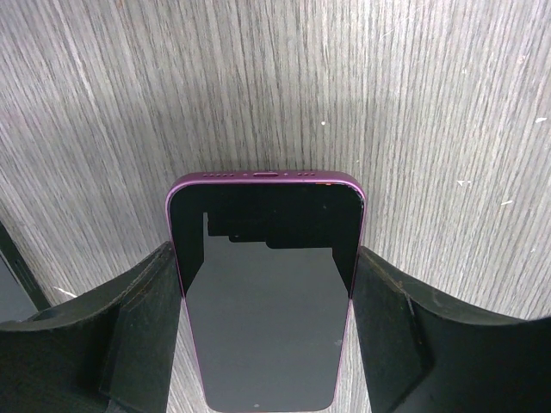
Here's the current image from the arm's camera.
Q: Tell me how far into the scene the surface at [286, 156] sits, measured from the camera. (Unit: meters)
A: Its depth is about 0.127 meters.
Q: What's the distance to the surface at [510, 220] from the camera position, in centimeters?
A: It's roughly 14.3 centimeters from the lens.
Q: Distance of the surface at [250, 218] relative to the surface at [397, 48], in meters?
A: The distance is about 0.073 meters.
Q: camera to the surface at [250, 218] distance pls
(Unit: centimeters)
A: Roughly 11.9 centimeters from the viewpoint.
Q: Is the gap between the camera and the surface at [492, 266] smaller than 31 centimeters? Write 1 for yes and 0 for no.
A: 1
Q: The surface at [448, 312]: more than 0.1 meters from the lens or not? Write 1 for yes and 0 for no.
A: 0
